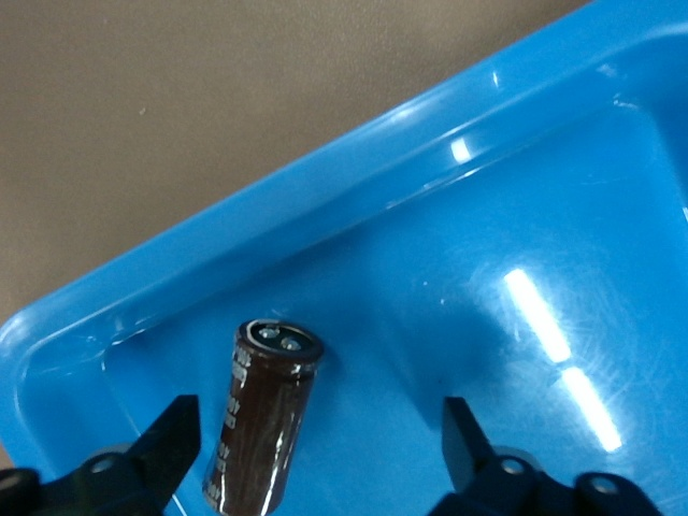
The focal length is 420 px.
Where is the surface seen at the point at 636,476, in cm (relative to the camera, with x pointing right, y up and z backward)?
(10.1, -7.5, -14.5)

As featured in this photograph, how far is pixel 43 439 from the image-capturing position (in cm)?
14.5

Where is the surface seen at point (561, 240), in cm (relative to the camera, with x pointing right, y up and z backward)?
(6.9, 0.7, -13.4)

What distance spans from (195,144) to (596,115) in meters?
0.133

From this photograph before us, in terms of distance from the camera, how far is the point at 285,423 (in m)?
0.132

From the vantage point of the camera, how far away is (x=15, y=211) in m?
0.164

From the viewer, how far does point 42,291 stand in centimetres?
16.8

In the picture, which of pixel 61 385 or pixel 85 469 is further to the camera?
pixel 61 385

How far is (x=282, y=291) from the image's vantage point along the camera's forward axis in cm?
15.0

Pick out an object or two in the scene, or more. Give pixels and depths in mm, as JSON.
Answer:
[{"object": "electrolytic capacitor", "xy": [264, 425], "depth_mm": 130}]

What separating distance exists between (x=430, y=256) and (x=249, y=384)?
2.81 inches

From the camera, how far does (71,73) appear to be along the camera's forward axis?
5.93 inches

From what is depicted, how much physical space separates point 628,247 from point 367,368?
9.5 centimetres

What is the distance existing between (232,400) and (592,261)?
124mm

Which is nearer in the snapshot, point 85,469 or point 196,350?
point 85,469

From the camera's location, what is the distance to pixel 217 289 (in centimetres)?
15.2

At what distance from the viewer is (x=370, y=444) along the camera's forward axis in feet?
0.513

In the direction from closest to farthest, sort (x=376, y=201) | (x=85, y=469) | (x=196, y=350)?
1. (x=85, y=469)
2. (x=376, y=201)
3. (x=196, y=350)
